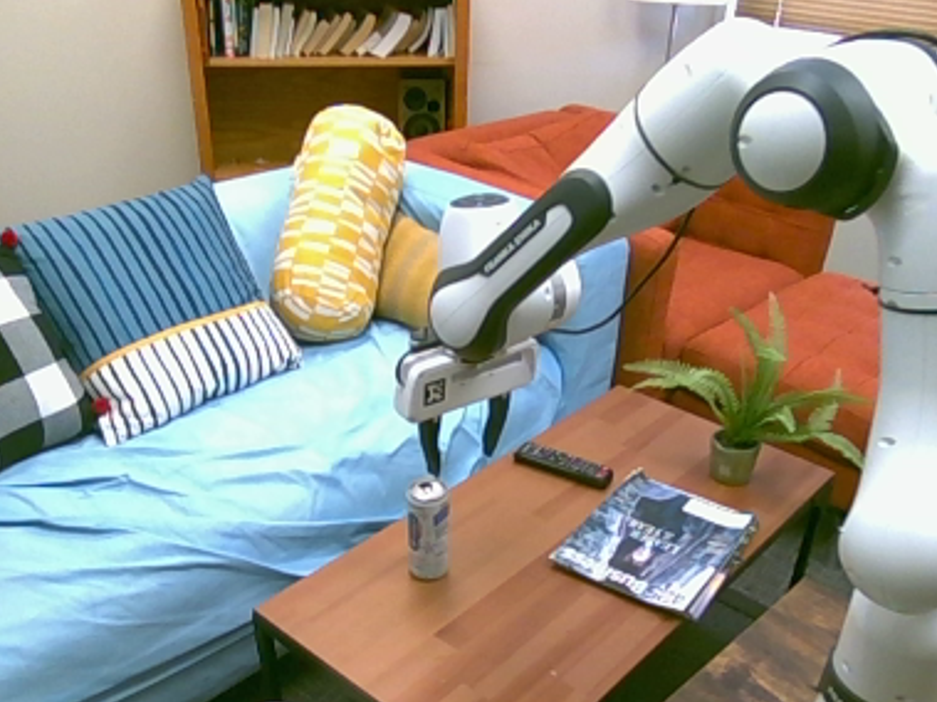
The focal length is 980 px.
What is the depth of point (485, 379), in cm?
119.7
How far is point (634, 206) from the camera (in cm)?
85.6
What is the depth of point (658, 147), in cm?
81.8
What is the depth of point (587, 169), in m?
0.860
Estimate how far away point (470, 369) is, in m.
1.176
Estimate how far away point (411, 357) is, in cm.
112.6
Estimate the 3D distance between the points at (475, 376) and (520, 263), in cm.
27.9
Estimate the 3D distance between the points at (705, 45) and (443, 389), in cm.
49.8
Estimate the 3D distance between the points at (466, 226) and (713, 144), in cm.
32.4
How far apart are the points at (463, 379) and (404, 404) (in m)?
0.081
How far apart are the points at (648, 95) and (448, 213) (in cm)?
30.1
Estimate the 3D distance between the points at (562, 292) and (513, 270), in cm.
12.0
